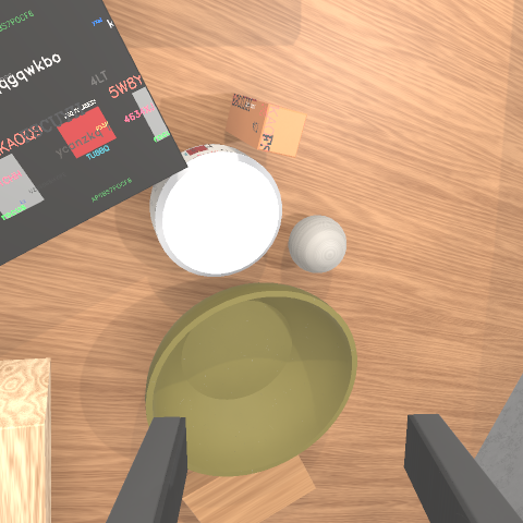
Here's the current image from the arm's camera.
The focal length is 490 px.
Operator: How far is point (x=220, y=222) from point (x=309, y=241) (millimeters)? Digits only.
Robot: 66
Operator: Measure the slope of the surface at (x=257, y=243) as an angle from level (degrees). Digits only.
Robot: 0
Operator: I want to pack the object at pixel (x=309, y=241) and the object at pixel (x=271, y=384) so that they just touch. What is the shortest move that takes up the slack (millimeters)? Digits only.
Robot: 15
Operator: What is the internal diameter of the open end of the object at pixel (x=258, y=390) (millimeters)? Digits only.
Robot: 151
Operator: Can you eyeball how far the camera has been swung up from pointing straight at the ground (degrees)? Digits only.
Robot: 30
